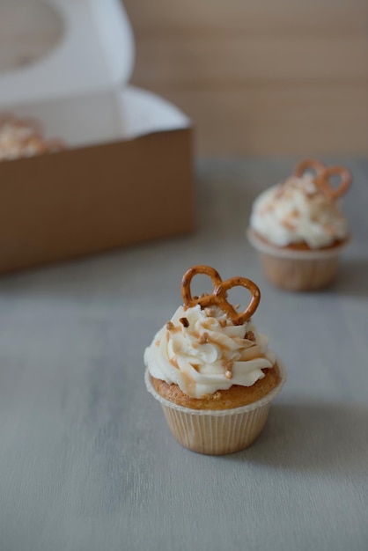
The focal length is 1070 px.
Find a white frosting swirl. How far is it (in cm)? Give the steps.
Pixel: (207, 353)
Edge pixels: (145, 350), (275, 356)
Apparent size = √((275 − 145)² + (356 − 350)²) = 130 px
Physical size ≈ 6.4 cm
Depth = focal length × physical size / apparent size = 1070 × 6.4 / 130 = 52.7 cm
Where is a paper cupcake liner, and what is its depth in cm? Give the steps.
Pixel: (217, 422)
Edge pixels: (167, 423), (266, 420)
Apparent size = √((266 − 167)² + (423 − 420)²) = 99 px
Physical size ≈ 4.9 cm
Depth = focal length × physical size / apparent size = 1070 × 4.9 / 99 = 53.0 cm
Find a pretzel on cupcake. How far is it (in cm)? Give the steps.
Pixel: (220, 293)
Edge pixels: (181, 281), (257, 306)
Apparent size = √((257 − 181)² + (306 − 281)²) = 80 px
Physical size ≈ 4.0 cm
Depth = focal length × physical size / apparent size = 1070 × 4.0 / 80 = 53.5 cm
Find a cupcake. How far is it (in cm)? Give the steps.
Pixel: (213, 370)
Edge pixels: (206, 266), (218, 454)
Apparent size = √((218 − 206)² + (454 − 266)²) = 188 px
Physical size ≈ 9.4 cm
Depth = focal length × physical size / apparent size = 1070 × 9.4 / 188 = 53.5 cm
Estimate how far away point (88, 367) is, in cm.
61.9
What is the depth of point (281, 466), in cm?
53.3
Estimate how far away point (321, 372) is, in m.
0.61
